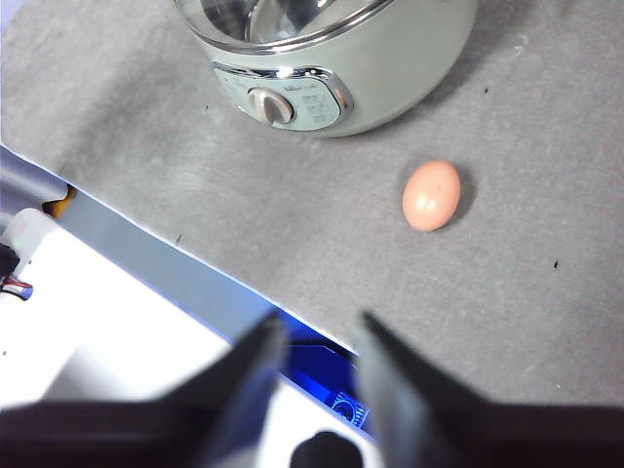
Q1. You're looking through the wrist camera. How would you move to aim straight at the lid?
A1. 73 millimetres left / 106 millimetres up

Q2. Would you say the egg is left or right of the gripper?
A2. Right

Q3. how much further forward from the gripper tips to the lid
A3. 389 millimetres

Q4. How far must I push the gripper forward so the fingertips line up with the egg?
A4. 214 millimetres

